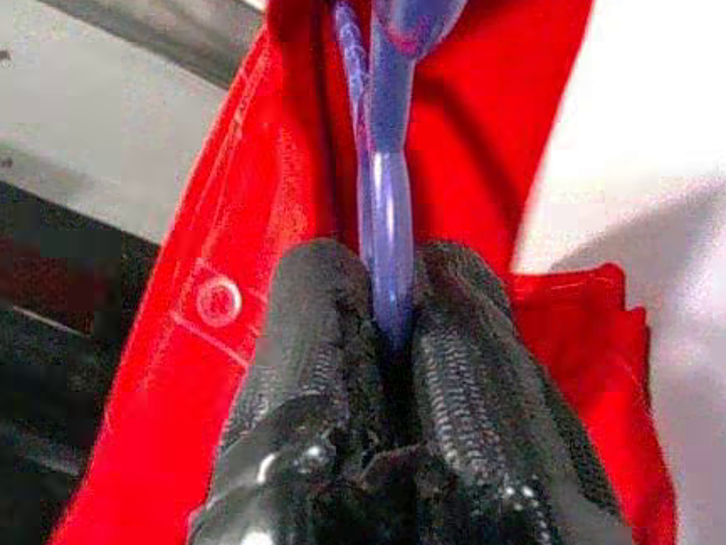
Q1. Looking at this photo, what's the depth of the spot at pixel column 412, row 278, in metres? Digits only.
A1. 0.076

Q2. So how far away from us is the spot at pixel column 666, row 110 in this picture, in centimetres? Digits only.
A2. 31.8

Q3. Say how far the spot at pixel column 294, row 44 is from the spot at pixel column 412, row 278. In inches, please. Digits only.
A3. 2.9

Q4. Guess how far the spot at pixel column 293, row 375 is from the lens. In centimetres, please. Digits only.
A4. 6.4

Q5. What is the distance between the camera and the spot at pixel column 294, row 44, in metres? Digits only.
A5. 0.132

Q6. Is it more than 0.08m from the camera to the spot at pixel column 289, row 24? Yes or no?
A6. Yes

